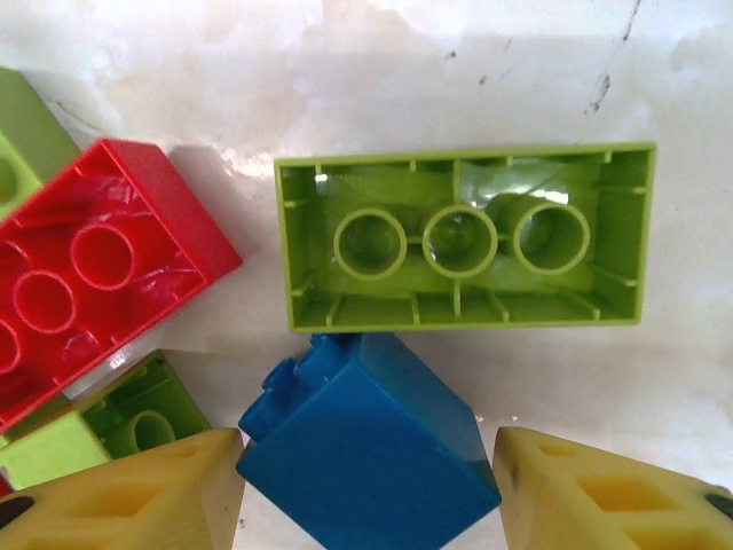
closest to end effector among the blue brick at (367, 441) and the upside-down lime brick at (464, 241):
blue brick
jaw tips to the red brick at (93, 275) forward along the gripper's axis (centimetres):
0.9
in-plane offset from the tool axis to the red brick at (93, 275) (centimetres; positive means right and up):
[-5.3, 3.6]
